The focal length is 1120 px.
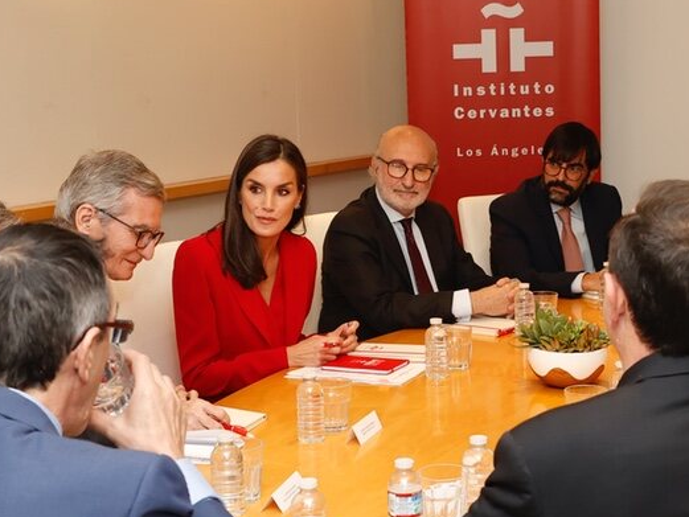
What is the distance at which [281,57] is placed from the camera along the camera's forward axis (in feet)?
20.3

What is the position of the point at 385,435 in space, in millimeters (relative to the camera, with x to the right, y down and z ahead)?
(97, 418, 2629)

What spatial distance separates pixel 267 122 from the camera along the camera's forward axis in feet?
20.0

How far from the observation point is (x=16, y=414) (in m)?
1.47

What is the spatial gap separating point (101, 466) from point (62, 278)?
0.94ft

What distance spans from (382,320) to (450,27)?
291 centimetres

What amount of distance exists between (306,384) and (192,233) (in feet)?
10.0

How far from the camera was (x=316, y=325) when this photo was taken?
4.30m

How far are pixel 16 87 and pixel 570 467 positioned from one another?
3428 millimetres

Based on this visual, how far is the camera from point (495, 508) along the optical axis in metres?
1.61

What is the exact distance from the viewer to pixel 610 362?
3230mm

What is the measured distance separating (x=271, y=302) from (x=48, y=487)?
2357mm

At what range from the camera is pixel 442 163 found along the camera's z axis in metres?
6.52

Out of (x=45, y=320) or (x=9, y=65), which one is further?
(x=9, y=65)

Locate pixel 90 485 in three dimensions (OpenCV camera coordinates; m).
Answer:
(-0.31, 0.28, 1.35)

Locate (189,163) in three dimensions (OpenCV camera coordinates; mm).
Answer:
(-766, -471, 5523)

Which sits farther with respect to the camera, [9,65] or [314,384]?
[9,65]

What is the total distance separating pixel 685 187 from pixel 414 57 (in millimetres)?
4719

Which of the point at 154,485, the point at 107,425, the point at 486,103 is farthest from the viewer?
the point at 486,103

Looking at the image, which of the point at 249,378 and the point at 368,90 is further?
the point at 368,90

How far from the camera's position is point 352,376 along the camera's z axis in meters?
3.16

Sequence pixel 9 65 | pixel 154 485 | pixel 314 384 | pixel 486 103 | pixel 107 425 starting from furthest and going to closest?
1. pixel 486 103
2. pixel 9 65
3. pixel 314 384
4. pixel 107 425
5. pixel 154 485

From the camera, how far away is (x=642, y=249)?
1.76 m
